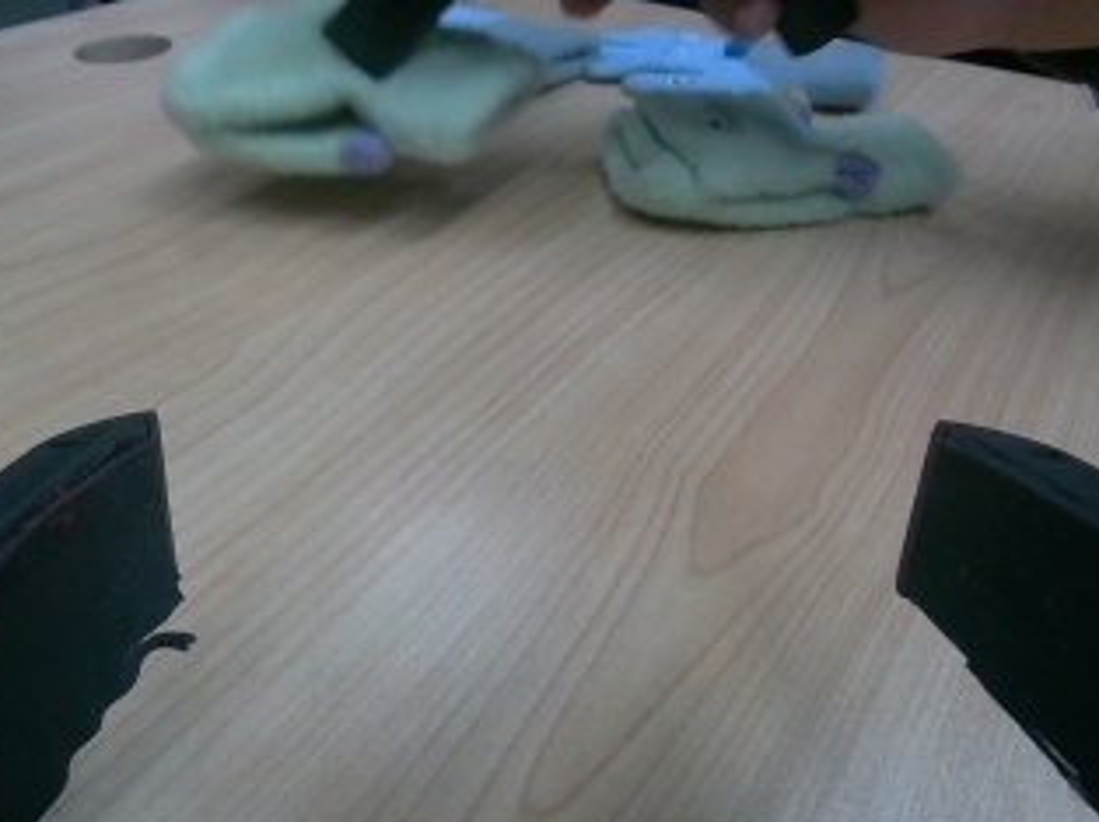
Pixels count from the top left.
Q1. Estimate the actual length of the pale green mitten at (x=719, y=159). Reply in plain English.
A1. The maximum extent of the pale green mitten at (x=719, y=159) is roughly 121 millimeters.

